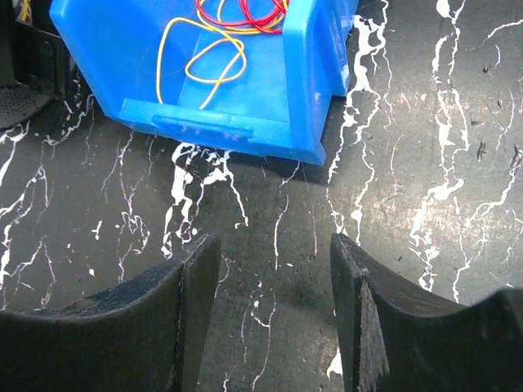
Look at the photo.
**Question:** fingertips to the blue bin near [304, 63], forward component along the gripper's pointing direction only, in meters?
**Answer:** 0.069 m

**Question:** Does the end effector have to travel left to line up with the blue bin? (Y/N)
**Answer:** N

